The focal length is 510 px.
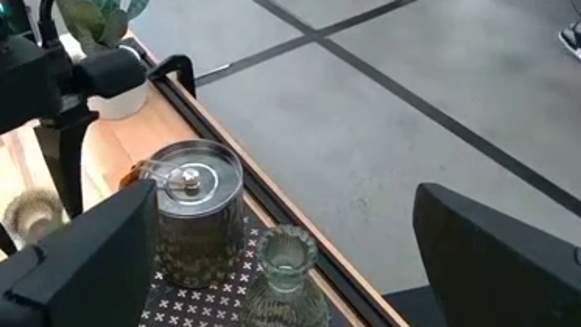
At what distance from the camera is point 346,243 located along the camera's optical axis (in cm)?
162.7

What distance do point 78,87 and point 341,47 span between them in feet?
7.29

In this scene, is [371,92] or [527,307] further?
[371,92]

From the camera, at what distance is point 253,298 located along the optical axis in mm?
363

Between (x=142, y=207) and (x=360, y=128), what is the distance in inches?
77.06

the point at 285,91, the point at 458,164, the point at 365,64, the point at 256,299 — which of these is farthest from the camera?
the point at 365,64

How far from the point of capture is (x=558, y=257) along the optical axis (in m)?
0.08

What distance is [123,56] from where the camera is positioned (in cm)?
31.0

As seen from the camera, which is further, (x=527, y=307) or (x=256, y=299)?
(x=256, y=299)

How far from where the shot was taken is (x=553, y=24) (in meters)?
2.65

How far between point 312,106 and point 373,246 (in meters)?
0.71

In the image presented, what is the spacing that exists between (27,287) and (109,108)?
71.1cm

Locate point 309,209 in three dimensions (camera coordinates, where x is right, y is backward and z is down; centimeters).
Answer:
(5.7, -171.5, 14.9)

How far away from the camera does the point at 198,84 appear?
217.7 centimetres

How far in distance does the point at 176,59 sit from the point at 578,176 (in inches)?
64.16

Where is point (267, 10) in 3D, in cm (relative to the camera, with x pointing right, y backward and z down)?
(-12.9, -267.5, -83.2)

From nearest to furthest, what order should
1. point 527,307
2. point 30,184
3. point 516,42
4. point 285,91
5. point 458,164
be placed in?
point 527,307 < point 30,184 < point 458,164 < point 285,91 < point 516,42

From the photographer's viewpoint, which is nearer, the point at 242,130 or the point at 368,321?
the point at 368,321

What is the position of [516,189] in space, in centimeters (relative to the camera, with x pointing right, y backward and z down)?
(77.3, -182.9, 8.3)

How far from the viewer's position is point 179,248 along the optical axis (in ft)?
1.21

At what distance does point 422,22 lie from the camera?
8.629 ft

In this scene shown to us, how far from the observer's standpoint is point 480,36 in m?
2.55

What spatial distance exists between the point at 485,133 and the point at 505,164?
0.551 feet
